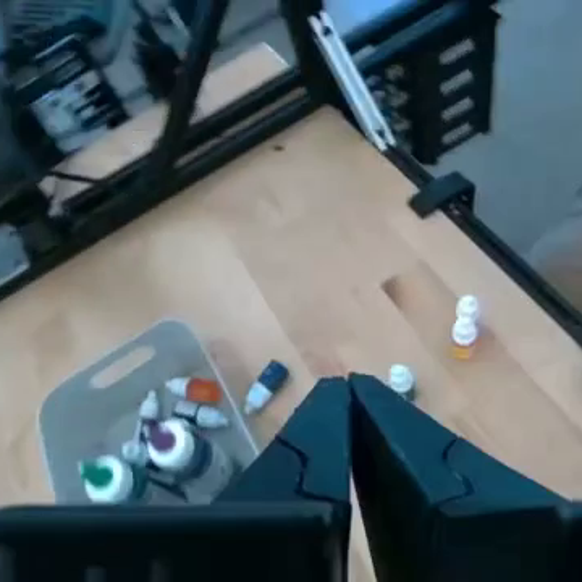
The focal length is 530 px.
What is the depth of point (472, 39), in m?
0.627
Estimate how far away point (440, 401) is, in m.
0.401
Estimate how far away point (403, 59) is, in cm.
61.0
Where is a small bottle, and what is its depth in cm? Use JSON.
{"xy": [199, 390], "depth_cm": 44.6}
